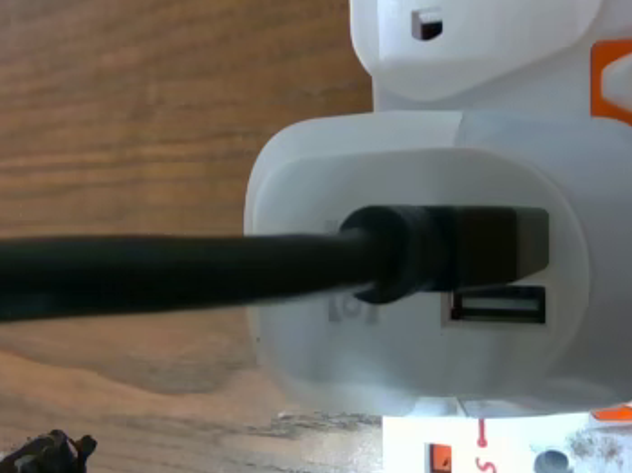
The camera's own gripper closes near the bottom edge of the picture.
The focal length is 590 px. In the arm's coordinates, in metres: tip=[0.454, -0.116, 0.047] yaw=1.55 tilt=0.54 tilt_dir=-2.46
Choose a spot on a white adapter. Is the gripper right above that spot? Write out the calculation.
White adapter: at (432, 354)
Spot straight below the gripper: (405, 414)
Error right in the picture ≈ 0.015 m
Error up in the picture ≈ 0.020 m
Picture right, in the arm's axes = (cos(yaw), sin(yaw)) = (cos(1.55), sin(1.55)) = (0.021, 1.000)
Picture up, in the arm's axes = (-sin(yaw), cos(yaw)) = (-1.000, 0.021)
Move = error right * picture right + error up * picture up = 0.015 * (0.021, 1.000) + 0.020 * (-1.000, 0.021) = (-0.020, 0.015) m
Goal = tip + move = (0.454, -0.116) + (-0.020, 0.015) = (0.434, -0.101) m
Distance to move = sqrt((-0.020)^2 + 0.015^2) = 0.025 m
Lined up (within 0.02 m)? 0.025 >= 0.02, so no
